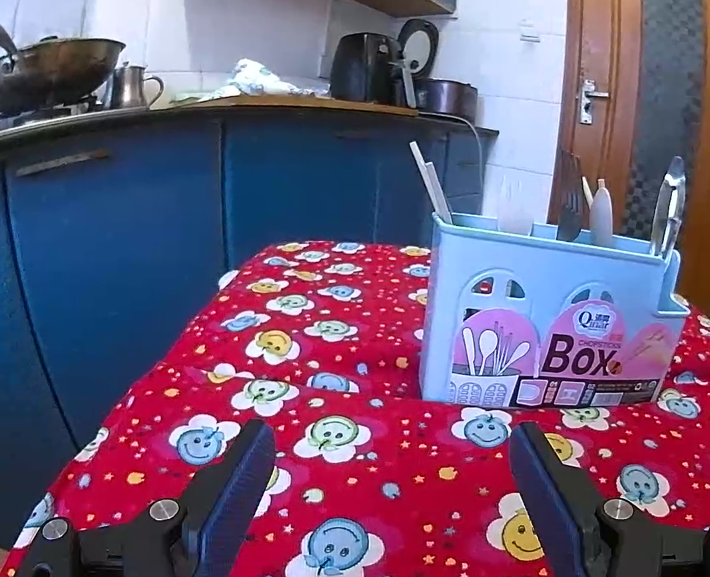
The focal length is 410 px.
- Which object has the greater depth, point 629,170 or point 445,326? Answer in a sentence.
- Point 629,170 is deeper.
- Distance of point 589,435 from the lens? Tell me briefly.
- Roughly 21 centimetres.
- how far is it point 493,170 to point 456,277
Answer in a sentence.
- The distance is about 154 centimetres.
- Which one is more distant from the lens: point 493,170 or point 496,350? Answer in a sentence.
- That's point 493,170.
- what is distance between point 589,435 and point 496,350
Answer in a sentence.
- It's about 8 centimetres.
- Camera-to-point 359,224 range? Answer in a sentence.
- That's 104 centimetres.
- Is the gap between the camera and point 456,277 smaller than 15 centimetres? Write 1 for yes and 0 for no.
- 0
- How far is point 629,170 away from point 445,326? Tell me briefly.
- Best guess: 146 centimetres.
